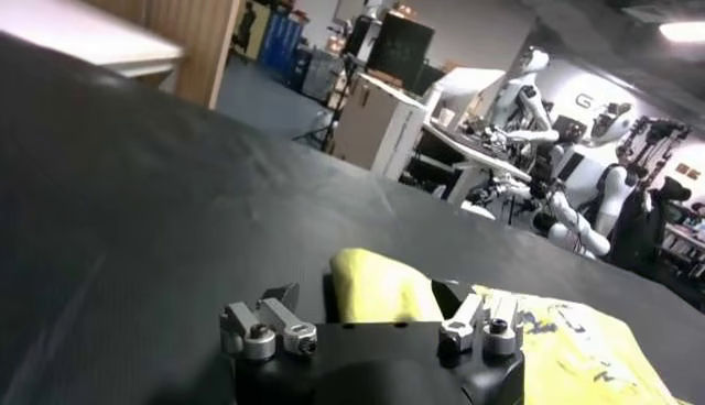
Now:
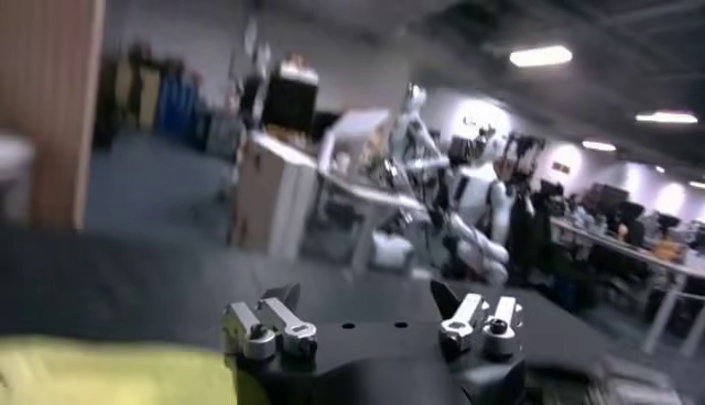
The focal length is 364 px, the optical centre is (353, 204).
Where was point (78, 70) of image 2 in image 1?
out of view
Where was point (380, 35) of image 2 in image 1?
out of view
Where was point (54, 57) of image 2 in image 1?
out of view
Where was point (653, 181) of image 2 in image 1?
out of view
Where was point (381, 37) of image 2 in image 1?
out of view
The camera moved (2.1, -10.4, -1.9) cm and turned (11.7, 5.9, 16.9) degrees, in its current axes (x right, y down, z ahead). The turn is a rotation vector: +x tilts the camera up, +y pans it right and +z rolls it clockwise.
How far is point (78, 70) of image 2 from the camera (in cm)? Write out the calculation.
In image 1: out of view, so can't triangulate
Estimated depth ≈ 112.2 cm
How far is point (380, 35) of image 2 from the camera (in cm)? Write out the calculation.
In image 1: out of view, so can't triangulate
Estimated depth ≈ 560.9 cm
